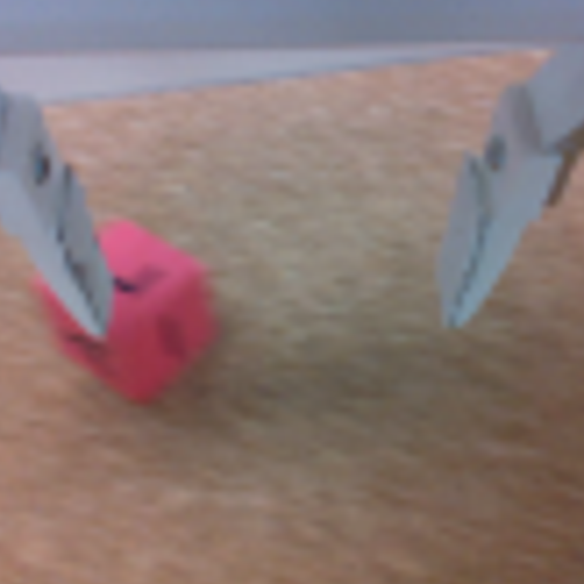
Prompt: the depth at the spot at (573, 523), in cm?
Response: 20.2 cm.

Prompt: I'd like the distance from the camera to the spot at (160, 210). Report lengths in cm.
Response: 28.1 cm.

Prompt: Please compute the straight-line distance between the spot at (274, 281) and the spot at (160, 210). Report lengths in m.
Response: 0.056 m.

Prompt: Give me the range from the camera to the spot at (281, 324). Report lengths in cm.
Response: 24.6 cm.

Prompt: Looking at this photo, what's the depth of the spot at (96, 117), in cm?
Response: 31.5 cm.

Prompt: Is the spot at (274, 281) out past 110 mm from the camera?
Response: Yes.

